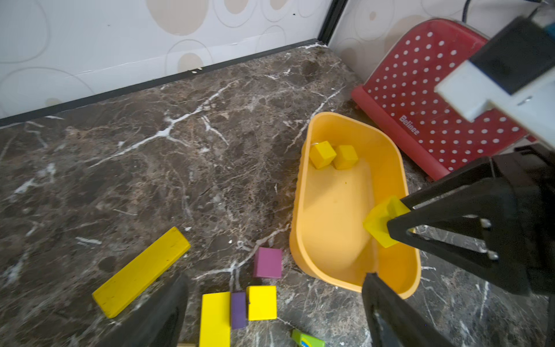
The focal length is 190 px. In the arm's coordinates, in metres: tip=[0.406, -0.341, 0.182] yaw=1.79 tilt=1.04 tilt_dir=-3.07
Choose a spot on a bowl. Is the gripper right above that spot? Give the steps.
Bowl: pixel (300, 210)
Where the gripper would land: (244, 293)
Error right in the image ≈ 0.055 m
Error up in the image ≈ 0.078 m
Image right, in the arm's axes = (cos(yaw), sin(yaw)) = (cos(1.79), sin(1.79)) = (-0.217, 0.976)
Image up, in the arm's axes = (-sin(yaw), cos(yaw)) = (-0.976, -0.217)
Move = error right * image right + error up * image up = 0.055 * (-0.217, 0.976) + 0.078 * (-0.976, -0.217) = (-0.088, 0.037) m
Goal = tip + move = (0.406, -0.341) + (-0.088, 0.037) = (0.318, -0.304) m
Length of the move = sqrt((-0.088)^2 + 0.037^2) = 0.095 m
Lined up (within 0.02 m)? 0.095 >= 0.02, so no
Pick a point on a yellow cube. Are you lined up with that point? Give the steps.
Yellow cube: pixel (262, 302)
Where the gripper would land: (244, 293)
Error right in the image ≈ 0.020 m
Error up in the image ≈ -0.007 m
Image right, in the arm's axes = (cos(yaw), sin(yaw)) = (cos(1.79), sin(1.79)) = (-0.217, 0.976)
Image up, in the arm's axes = (-sin(yaw), cos(yaw)) = (-0.976, -0.217)
Move = error right * image right + error up * image up = 0.020 * (-0.217, 0.976) + (-0.007) * (-0.976, -0.217) = (0.002, 0.021) m
Goal = tip + move = (0.406, -0.341) + (0.002, 0.021) = (0.408, -0.320) m
Length of the move = sqrt(0.002^2 + 0.021^2) = 0.021 m
Lined up (within 0.02 m)? 0.021 >= 0.02, so no
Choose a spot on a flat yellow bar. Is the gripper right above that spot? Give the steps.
Flat yellow bar: pixel (140, 271)
Where the gripper would land: (244, 293)
Error right in the image ≈ -0.110 m
Error up in the image ≈ 0.019 m
Image right, in the arm's axes = (cos(yaw), sin(yaw)) = (cos(1.79), sin(1.79)) = (-0.217, 0.976)
Image up, in the arm's axes = (-sin(yaw), cos(yaw)) = (-0.976, -0.217)
Move = error right * image right + error up * image up = -0.110 * (-0.217, 0.976) + 0.019 * (-0.976, -0.217) = (0.005, -0.111) m
Goal = tip + move = (0.406, -0.341) + (0.005, -0.111) = (0.411, -0.452) m
Length of the move = sqrt(0.005^2 + (-0.111)^2) = 0.111 m
Lined up (within 0.02 m)? 0.111 >= 0.02, so no
